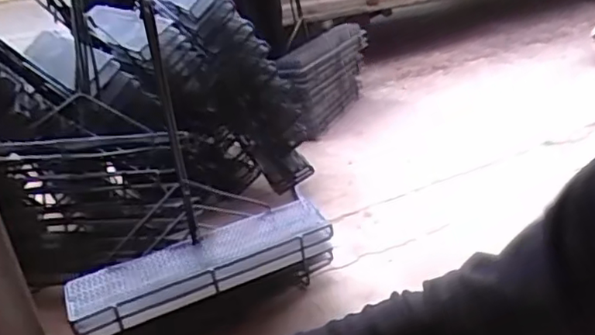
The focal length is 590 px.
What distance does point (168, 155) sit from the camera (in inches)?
66.39

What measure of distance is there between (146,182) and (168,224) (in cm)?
15.6

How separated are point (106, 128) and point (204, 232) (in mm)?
473

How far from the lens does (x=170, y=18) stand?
1.965 metres

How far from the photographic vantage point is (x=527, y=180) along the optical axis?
7.068ft

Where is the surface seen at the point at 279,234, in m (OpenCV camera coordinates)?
(-0.046, 0.177, 1.584)

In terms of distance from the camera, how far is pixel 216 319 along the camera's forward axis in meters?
1.537

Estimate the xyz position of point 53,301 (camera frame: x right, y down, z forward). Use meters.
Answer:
(-0.686, 0.377, 1.764)

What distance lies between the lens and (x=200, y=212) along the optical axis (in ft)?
5.366

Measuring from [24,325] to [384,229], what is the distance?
102.0 cm

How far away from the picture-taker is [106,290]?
1.428 m

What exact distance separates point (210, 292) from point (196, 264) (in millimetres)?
84

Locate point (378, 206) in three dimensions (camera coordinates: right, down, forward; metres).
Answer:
(0.277, 0.133, 2.009)

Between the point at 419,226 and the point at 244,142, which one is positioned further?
the point at 244,142

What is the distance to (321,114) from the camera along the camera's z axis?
2.693 metres

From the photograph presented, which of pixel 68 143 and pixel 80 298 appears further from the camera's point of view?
pixel 68 143

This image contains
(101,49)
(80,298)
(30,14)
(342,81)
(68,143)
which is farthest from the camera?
(342,81)

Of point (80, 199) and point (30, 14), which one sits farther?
point (30, 14)

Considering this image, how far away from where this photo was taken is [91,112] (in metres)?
1.734

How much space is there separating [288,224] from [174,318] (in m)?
0.366

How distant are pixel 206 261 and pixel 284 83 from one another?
108.0 cm

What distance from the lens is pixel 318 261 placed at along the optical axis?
62.37 inches

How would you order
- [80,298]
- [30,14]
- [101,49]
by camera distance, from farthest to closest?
[30,14], [101,49], [80,298]
